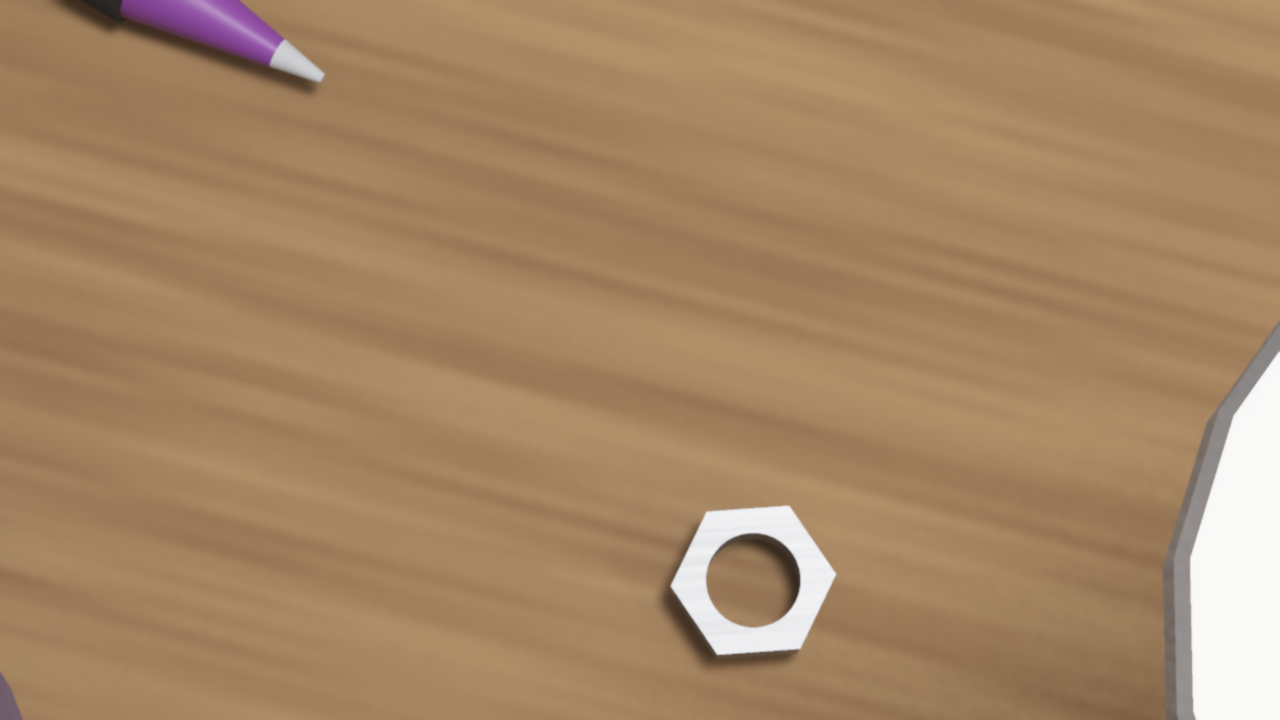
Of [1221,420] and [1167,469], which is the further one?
[1167,469]

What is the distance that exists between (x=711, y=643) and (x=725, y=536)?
15mm

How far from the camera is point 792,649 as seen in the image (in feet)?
1.924

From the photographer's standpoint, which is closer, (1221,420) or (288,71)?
(1221,420)

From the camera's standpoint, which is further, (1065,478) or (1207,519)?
(1065,478)

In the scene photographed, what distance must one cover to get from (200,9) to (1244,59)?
0.145 meters

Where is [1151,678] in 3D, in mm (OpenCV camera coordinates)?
(70, 43, 595)

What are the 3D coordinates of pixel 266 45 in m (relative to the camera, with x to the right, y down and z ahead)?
(-0.051, -0.043, 0.597)

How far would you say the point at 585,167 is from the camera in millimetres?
605

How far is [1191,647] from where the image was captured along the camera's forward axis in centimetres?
28.6

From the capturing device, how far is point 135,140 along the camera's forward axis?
1.986 feet

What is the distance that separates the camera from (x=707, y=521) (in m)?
0.588

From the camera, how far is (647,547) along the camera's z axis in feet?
1.960

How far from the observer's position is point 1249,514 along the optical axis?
28.7 centimetres

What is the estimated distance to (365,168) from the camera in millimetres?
605

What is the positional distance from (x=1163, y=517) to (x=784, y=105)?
77 millimetres
